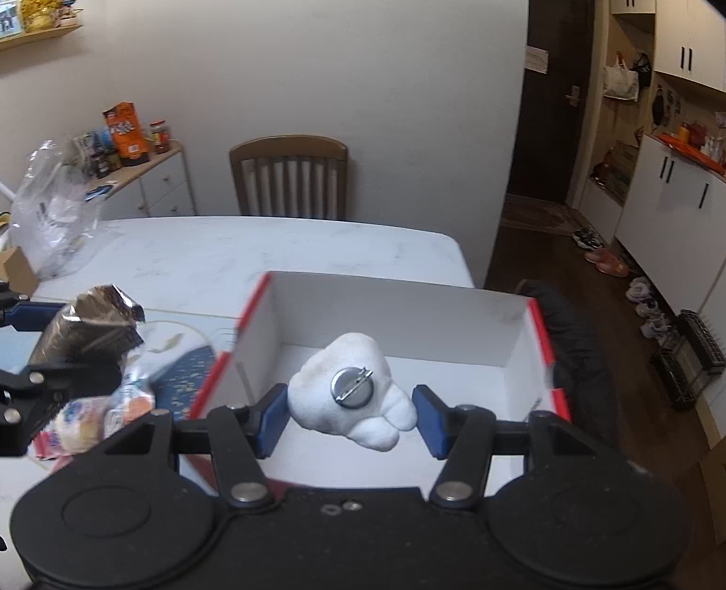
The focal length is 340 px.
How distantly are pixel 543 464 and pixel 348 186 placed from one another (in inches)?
51.67

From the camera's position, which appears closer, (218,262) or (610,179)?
(218,262)

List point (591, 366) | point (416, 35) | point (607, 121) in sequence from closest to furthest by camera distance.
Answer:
point (591, 366) → point (416, 35) → point (607, 121)

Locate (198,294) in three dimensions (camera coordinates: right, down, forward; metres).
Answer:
(-0.253, -0.002, 0.497)

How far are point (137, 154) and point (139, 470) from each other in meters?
1.388

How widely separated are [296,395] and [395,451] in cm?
21.3

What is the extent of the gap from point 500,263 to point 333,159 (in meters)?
1.239

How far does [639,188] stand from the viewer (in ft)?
5.452

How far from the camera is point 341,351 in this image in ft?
0.489

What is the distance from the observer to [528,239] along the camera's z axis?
2.233m

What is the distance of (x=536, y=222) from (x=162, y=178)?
2466 millimetres

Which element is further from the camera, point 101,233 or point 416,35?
point 416,35

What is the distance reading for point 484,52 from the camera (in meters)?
0.918

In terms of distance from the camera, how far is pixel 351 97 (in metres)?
1.078

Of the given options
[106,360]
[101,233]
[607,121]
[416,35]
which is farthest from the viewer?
[607,121]

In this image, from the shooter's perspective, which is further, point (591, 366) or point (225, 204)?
point (225, 204)

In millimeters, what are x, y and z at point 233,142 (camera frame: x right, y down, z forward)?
(-500, -601, 1205)

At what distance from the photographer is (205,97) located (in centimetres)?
108.3

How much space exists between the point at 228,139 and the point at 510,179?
7.595 feet

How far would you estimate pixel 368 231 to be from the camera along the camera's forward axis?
25.63 inches

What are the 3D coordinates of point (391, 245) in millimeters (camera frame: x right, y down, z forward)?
(50, -88, 612)

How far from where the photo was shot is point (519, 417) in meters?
0.309

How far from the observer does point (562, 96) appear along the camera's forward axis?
2150 millimetres
